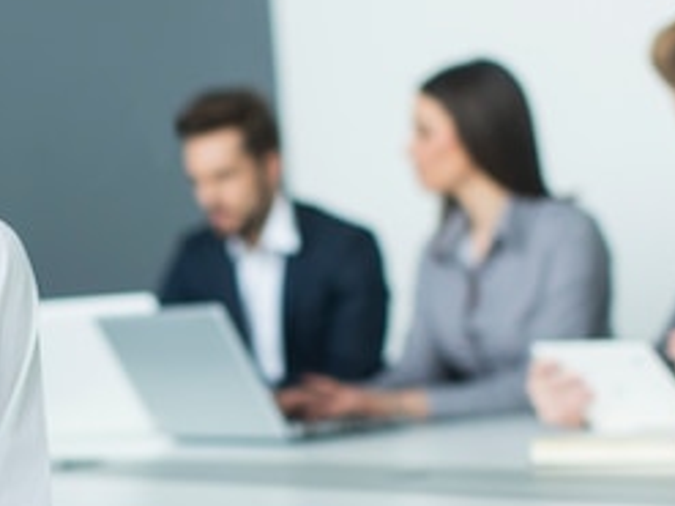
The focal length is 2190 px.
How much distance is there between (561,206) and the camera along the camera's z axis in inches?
174

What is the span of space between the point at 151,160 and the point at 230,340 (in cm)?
267

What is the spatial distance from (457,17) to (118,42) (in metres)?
0.94

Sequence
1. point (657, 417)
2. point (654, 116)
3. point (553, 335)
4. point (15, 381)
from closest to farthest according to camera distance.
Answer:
point (15, 381) → point (657, 417) → point (553, 335) → point (654, 116)

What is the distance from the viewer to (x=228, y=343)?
349 cm

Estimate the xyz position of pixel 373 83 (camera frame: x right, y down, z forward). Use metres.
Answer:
(0.10, -0.47, 6.15)

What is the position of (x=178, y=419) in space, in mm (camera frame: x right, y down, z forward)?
(-273, 288, 3777)

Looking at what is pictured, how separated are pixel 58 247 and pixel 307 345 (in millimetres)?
1167

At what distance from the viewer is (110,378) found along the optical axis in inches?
152

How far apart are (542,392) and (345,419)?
0.57 m

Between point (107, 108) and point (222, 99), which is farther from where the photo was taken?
point (107, 108)

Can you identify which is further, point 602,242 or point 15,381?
point 602,242

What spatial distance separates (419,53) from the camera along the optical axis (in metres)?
5.98

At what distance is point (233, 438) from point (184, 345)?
0.26 m

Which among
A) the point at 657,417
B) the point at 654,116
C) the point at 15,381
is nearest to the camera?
the point at 15,381

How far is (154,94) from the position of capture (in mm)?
6106

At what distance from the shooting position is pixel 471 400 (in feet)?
13.4

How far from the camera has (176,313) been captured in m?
3.51

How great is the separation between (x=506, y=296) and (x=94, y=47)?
6.47 ft

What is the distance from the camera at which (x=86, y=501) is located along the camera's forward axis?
10.2 ft

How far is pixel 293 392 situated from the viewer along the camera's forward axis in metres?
4.00

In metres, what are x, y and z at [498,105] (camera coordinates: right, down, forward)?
(0.32, -0.29, 4.47)

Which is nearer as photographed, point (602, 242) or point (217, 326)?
point (217, 326)
